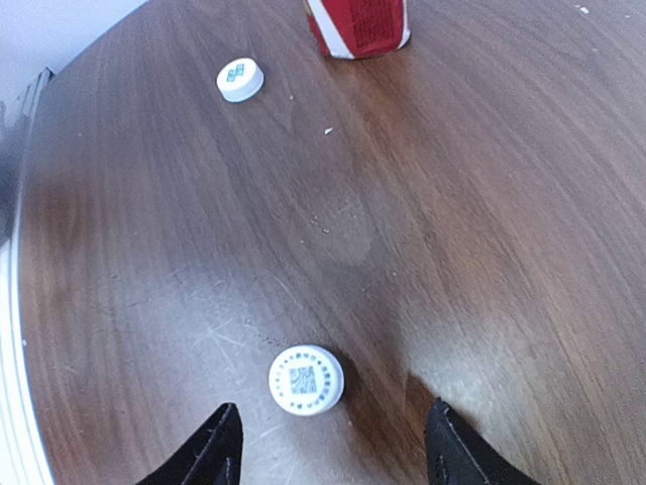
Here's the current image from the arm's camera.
The distance separating the white cap near 306,374 from the fingertips is 0.04 metres.
